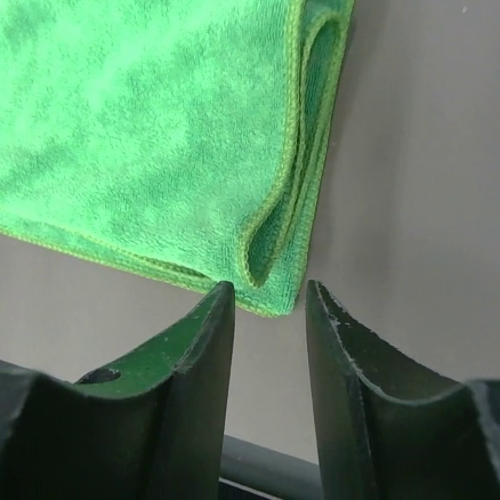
Q: how far are the fingertips from the green towel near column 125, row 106 in cm? 11.9 cm
